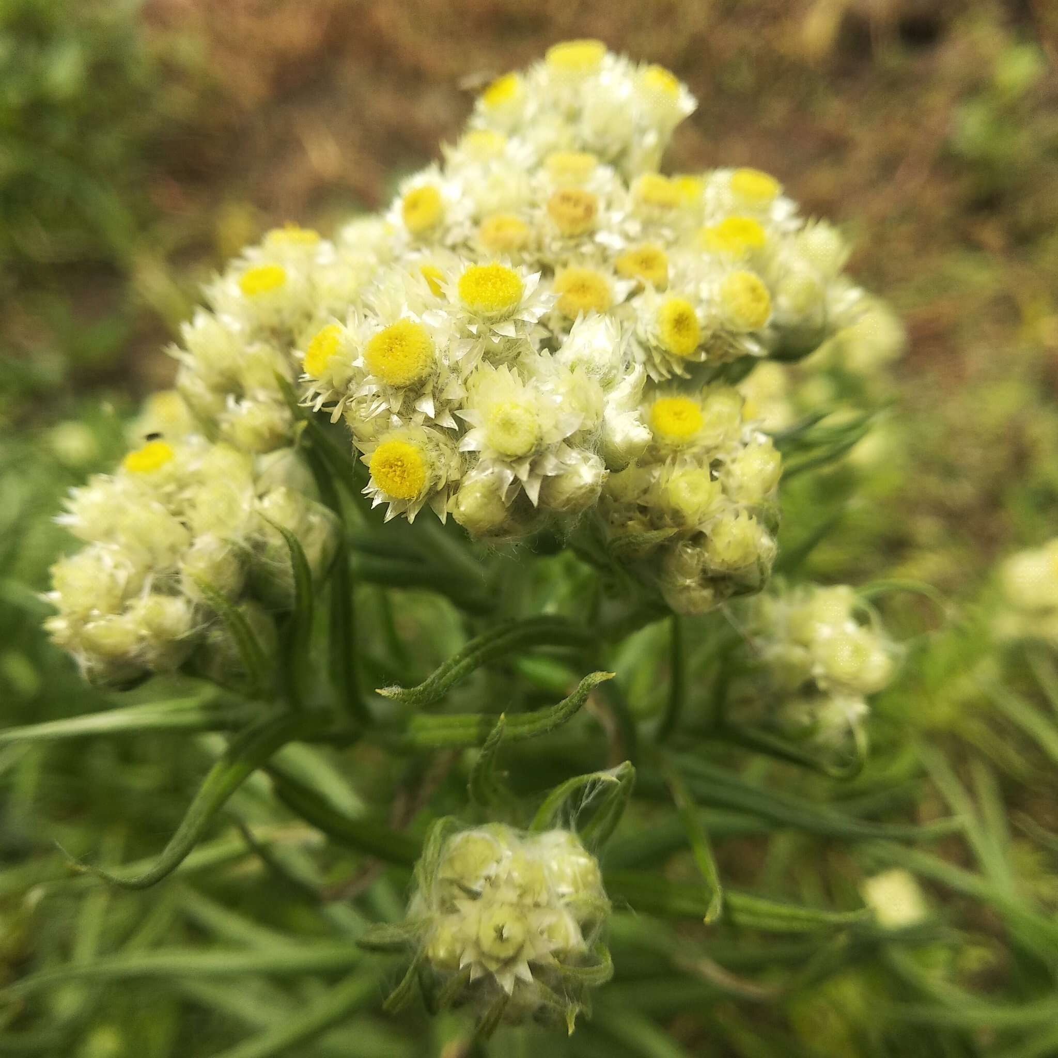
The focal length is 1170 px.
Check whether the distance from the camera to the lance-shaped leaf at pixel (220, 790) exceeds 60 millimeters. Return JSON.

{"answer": true}

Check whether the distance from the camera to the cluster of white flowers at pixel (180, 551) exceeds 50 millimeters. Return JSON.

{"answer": true}

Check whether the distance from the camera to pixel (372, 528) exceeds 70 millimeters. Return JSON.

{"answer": true}

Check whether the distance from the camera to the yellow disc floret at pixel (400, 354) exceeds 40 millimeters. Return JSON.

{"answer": true}

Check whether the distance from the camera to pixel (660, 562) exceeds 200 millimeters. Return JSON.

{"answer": false}

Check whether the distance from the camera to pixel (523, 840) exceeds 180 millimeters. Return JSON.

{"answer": false}

